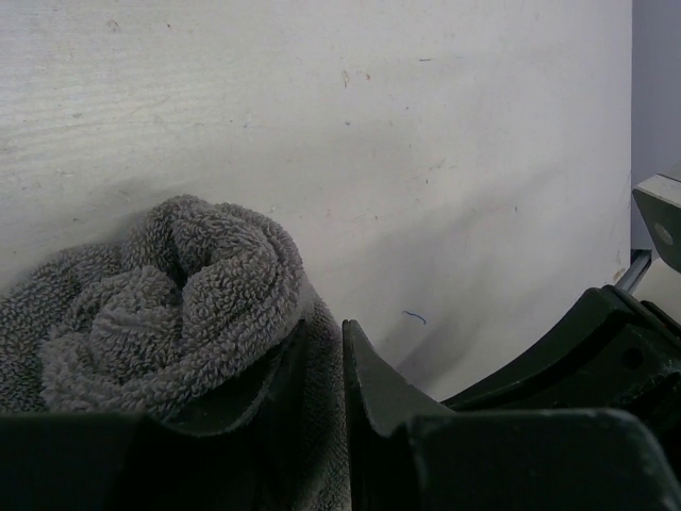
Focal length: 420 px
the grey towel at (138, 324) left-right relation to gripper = Left.
